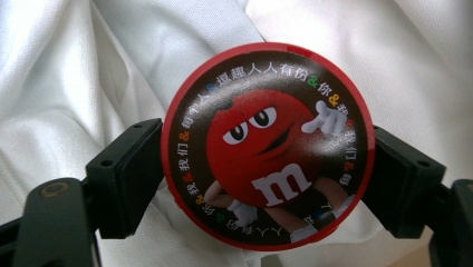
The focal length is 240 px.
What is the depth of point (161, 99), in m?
0.146
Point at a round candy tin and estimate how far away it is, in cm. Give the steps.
Position in the image: (268, 139)
Edges: (162, 146), (374, 146)
Apparent size = 374 - 162 = 212 px
True size ≈ 6.3 cm
Depth = focal length * true size / apparent size = 240 * 6.3 / 212 = 7.1 cm
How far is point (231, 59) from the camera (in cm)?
6.8
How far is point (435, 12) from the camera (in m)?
0.106
